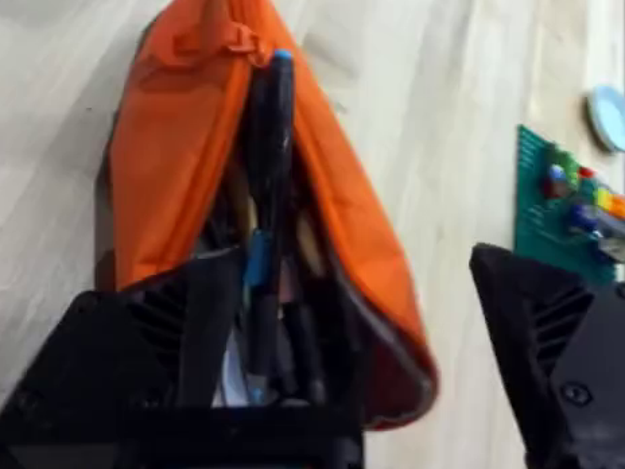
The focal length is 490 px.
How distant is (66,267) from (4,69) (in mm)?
92

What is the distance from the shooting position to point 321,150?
21.0 centimetres

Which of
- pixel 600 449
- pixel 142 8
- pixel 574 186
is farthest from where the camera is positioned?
pixel 574 186

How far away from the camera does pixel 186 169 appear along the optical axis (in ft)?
0.63

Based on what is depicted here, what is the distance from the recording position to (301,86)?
21.3cm

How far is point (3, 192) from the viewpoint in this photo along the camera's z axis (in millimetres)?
219

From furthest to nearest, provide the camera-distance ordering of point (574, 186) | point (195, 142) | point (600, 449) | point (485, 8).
point (485, 8) → point (574, 186) → point (195, 142) → point (600, 449)

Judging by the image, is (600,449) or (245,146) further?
(245,146)

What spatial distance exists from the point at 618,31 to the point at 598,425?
68.5 cm

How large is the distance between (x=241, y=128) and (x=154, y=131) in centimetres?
3.8

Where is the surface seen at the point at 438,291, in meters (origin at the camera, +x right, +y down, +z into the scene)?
(0.089, 0.040, 0.341)

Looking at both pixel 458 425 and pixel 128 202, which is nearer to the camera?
pixel 128 202

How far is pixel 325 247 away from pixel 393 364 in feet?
0.19

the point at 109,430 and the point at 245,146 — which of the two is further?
the point at 245,146

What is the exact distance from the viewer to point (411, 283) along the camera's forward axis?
0.737 feet

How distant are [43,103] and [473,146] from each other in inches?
11.87

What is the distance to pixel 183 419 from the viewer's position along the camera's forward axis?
11.0 centimetres

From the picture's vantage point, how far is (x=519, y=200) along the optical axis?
1.345 feet

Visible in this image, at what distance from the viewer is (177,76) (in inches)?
8.34

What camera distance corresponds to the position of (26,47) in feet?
0.77

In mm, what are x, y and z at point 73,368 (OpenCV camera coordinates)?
(-61, 34, 133)

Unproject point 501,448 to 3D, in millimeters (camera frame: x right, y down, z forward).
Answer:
(134, 152, 343)

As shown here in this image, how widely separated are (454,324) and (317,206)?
0.598ft
